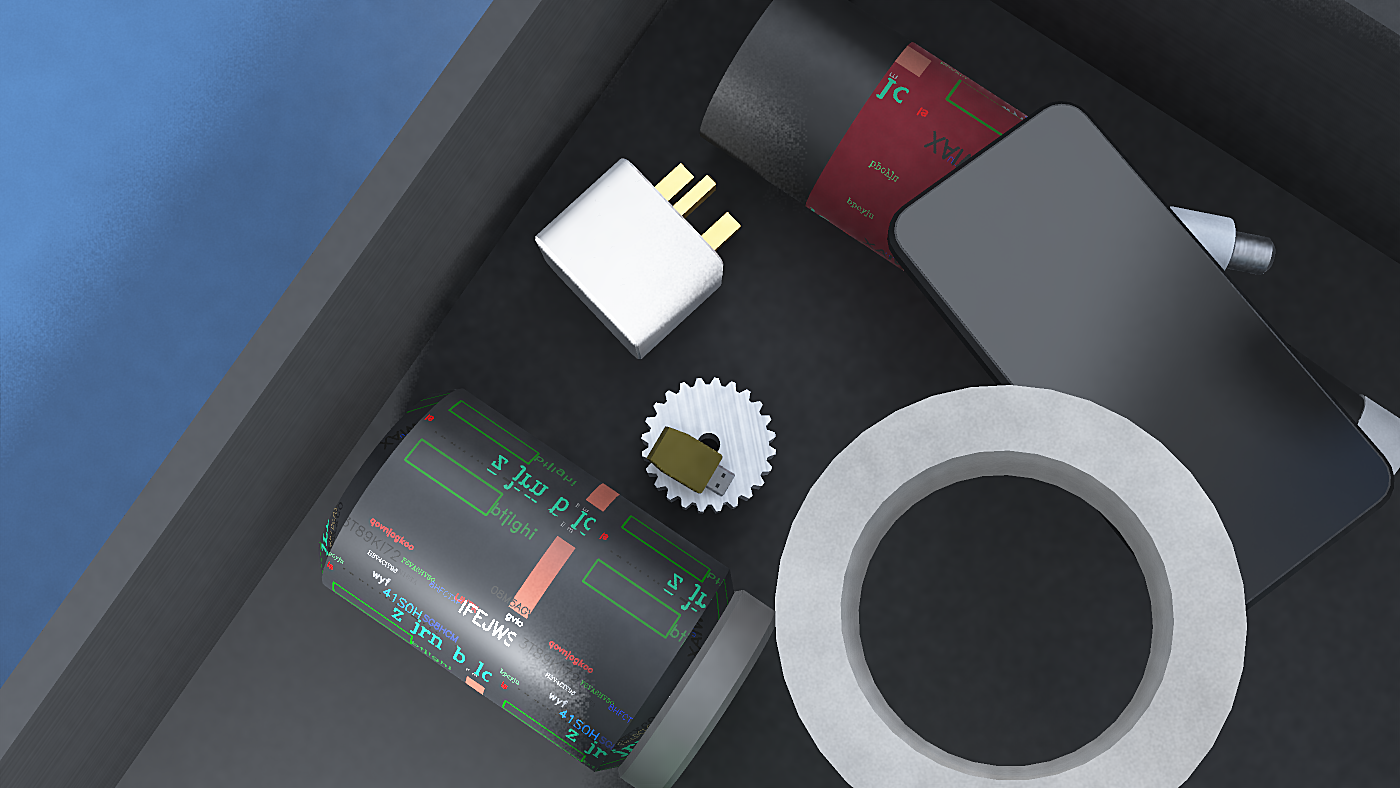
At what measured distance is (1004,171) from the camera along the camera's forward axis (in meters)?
0.42

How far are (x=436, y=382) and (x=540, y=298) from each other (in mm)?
44

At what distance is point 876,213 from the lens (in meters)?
0.45

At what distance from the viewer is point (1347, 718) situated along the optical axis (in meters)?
0.48

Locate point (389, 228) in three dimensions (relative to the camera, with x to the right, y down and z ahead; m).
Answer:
(-0.080, -0.042, 0.384)

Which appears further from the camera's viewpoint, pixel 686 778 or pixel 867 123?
pixel 686 778

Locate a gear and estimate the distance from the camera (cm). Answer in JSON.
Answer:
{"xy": [720, 425], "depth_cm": 46.8}

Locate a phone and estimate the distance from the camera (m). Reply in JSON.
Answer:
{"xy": [1139, 333], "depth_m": 0.406}

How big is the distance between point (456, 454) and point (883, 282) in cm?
15.8

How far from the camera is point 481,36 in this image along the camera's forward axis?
1.255ft

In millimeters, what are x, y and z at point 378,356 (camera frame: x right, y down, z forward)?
(-96, -11, 448)

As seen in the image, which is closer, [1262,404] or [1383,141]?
[1262,404]

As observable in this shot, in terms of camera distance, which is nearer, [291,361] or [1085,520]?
[291,361]

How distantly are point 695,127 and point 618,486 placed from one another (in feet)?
0.40

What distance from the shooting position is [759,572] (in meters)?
0.48

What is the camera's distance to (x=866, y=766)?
34.8 cm

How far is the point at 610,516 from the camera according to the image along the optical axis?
429 mm

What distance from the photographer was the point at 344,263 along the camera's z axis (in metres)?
0.38

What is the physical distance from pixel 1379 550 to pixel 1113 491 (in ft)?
0.62
